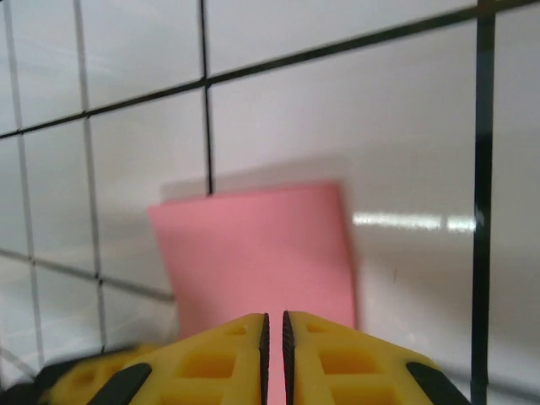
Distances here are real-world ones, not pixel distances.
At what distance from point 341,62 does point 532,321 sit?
9.1cm

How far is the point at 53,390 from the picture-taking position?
132 millimetres

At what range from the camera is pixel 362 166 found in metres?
0.106

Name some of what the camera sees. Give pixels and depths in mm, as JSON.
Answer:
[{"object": "pink sheet", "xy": [262, 253], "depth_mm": 130}]

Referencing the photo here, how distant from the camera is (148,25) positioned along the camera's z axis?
158mm

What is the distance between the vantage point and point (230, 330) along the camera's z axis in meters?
0.078

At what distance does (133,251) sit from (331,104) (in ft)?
0.434

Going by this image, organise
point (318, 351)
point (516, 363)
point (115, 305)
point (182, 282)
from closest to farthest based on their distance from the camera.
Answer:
point (318, 351)
point (516, 363)
point (182, 282)
point (115, 305)

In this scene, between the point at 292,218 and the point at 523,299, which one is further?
the point at 292,218

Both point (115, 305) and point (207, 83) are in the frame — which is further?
point (115, 305)

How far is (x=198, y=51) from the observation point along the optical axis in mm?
141

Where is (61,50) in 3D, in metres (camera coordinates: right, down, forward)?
(-0.130, -0.097, 0.206)

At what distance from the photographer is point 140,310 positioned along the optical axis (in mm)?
183

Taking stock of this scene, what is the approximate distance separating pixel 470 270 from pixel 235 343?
0.067 m

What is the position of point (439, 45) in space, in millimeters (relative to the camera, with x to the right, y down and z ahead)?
(47, -44, 91)

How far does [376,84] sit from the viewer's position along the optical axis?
0.333 feet

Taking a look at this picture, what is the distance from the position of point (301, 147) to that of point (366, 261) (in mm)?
45

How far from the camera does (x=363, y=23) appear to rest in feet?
0.335
